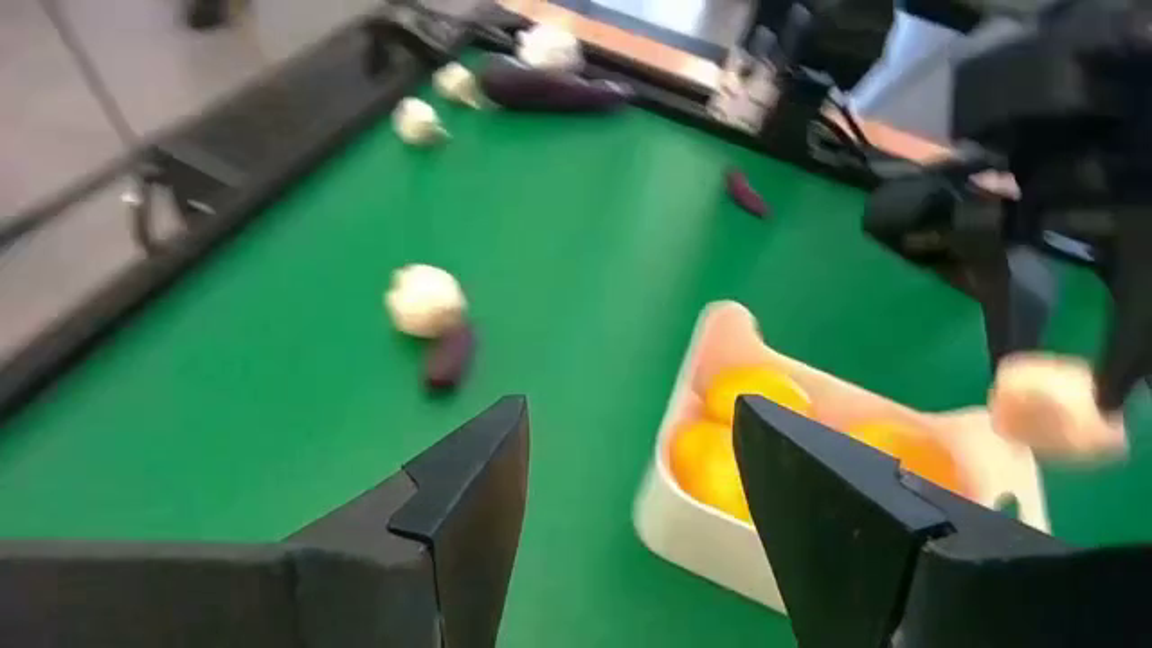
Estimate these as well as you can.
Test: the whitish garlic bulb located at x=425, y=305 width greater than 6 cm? no
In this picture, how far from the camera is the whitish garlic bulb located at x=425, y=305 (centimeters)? 37 cm
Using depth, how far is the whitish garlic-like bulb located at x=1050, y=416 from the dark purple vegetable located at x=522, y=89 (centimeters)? 50 cm
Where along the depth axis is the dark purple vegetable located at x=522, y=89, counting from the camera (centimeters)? 57 cm
